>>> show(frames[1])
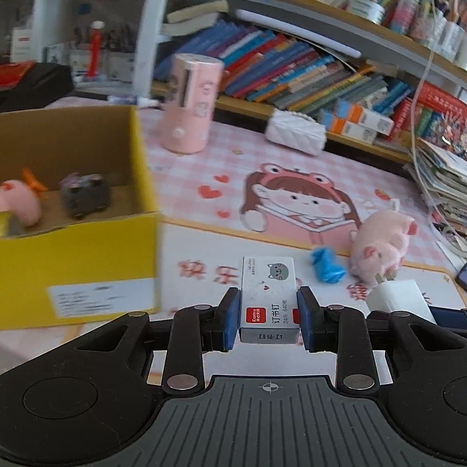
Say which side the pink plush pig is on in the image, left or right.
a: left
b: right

b

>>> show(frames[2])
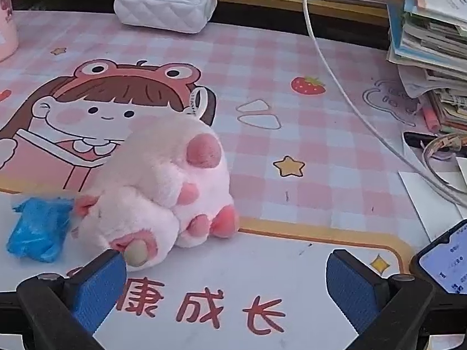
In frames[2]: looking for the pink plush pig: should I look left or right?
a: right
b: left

b

